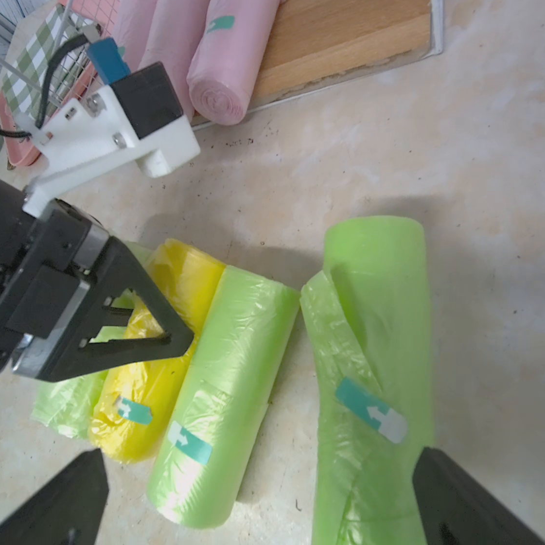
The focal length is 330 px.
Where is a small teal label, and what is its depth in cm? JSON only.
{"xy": [193, 446], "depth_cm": 16.8}
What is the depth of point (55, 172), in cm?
14.9
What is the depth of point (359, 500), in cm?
12.3
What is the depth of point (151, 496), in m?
0.174
